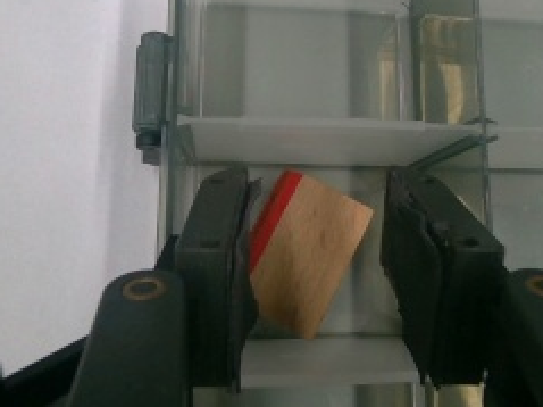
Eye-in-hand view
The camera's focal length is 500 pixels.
how about the box at (x=307, y=142), is it farther than 6 inches from the camera
(Y/N)
N

What's the distance from my viewpoint to the spot at pixel (x=335, y=133) in inches? No need to be exact. Leave out the unit.
4

What's the depth to the spot at pixel (x=410, y=42) in inches? No need to be exact. Leave out the unit.
6

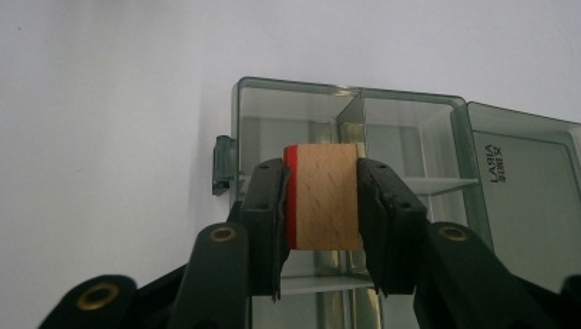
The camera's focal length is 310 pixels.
how about the spot at pixel (x=503, y=20), is it farther than 6 inches from the camera
(Y/N)
Y

What's the distance from my viewpoint to the spot at pixel (x=467, y=161) in inches? No need to be exact. Leave out the unit.
7

What's the depth to the block at (x=328, y=195) in inches? No need to be exact. Leave out the unit.
3

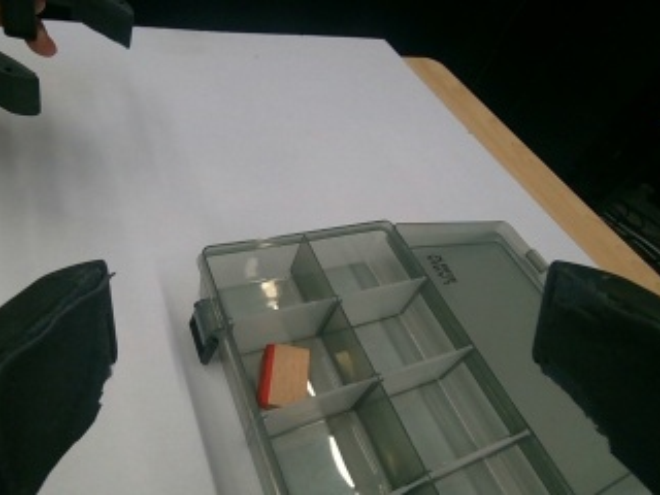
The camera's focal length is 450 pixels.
how about the organizer box at (x=386, y=341), is it farther than 25 inches from the camera
(Y/N)
N

What's the distance from my viewpoint to the spot at pixel (x=161, y=236) in inches? No need to be exact. Leave out the unit.
11

What's the depth to the small block at (x=283, y=374) in inches? No need to be exact. Leave out the unit.
9

